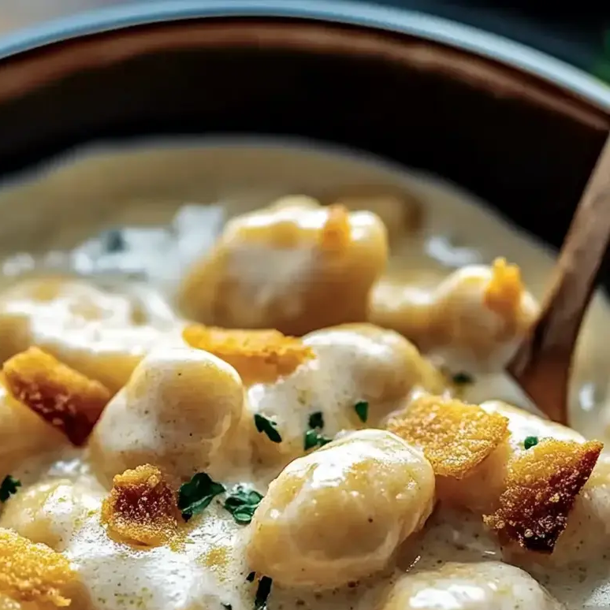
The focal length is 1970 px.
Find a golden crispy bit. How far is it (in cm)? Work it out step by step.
Pixel: (251, 351)
Edge pixels: (184, 336), (310, 359)
Size in the image = sqrt((310 - 184)^2 + (359 - 336)^2) = 128 px
Actual size ≈ 2.1 cm
Distance from the camera = focal length * actual size / size in the image = 1970 * 2.1 / 128 = 32.3 cm
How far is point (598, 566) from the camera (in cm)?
31.4
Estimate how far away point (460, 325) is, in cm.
35.1
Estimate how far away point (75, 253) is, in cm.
38.1
